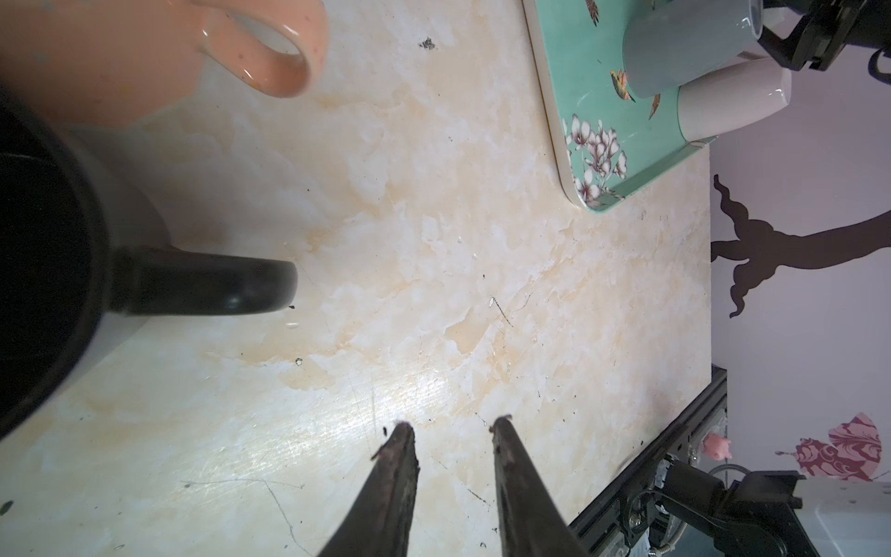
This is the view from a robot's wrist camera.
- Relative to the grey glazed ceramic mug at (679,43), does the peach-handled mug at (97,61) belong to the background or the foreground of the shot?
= the foreground
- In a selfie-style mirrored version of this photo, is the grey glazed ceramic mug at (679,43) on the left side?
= yes
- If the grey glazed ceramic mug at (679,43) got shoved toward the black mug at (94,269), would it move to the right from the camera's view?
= no
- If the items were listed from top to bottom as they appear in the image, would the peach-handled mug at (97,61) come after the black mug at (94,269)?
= no
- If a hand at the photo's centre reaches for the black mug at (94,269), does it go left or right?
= left
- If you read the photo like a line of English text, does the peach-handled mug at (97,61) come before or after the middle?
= before
